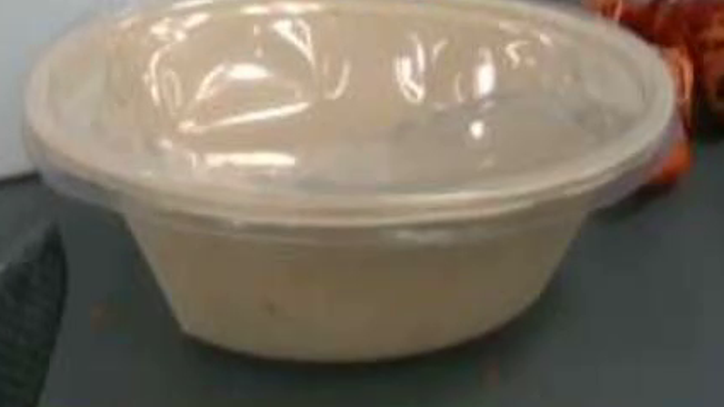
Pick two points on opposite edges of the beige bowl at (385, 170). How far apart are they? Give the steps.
Physical size ≈ 17.0 cm
Opposite edges: (41, 170), (648, 170)
Size in the image = 648 - 41 = 607 px
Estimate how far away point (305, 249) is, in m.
0.221
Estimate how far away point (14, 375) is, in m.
0.099
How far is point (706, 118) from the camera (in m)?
0.407
